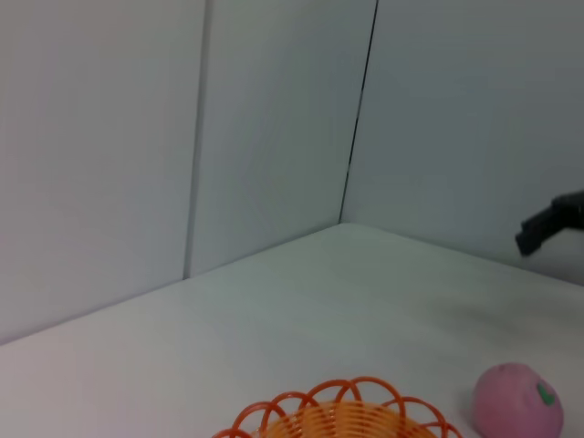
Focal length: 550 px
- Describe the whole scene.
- A plain white surface is enclosed by pale, upright panels. An orange basket with a looped rim is partly visible at the bottom, with a round pink object that has a green spot near the lower right. A dark object, possibly part of a gripper, reaches in from the right edge.
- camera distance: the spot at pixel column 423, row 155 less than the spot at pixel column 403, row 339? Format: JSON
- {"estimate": false}
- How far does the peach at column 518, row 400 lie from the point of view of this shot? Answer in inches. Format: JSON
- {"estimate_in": 14.8}
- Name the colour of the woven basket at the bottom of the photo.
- The basket is orange.
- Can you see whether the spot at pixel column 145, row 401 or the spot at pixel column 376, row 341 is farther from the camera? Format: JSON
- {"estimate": "spot at pixel column 376, row 341"}
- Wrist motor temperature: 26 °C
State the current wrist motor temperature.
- 26 °C
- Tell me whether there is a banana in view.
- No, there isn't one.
